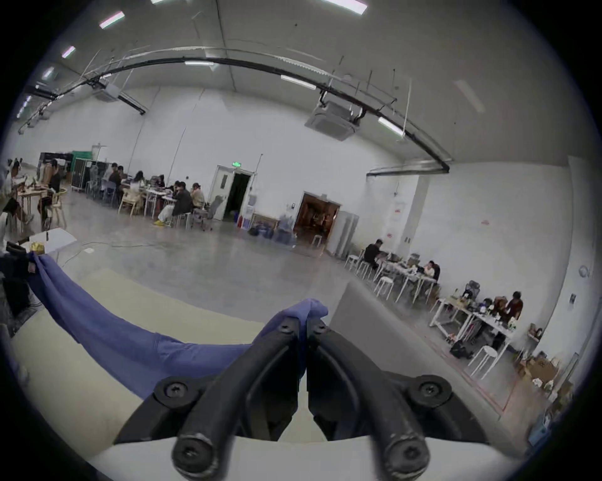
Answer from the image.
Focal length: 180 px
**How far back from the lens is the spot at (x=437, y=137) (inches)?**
154.3 in

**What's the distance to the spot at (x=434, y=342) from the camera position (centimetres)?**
245.3 cm

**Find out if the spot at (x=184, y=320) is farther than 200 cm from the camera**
no

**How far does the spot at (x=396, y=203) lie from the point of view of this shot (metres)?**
7.403 m

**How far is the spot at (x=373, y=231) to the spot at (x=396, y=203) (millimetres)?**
1705 mm

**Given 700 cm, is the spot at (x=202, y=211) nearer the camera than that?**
yes

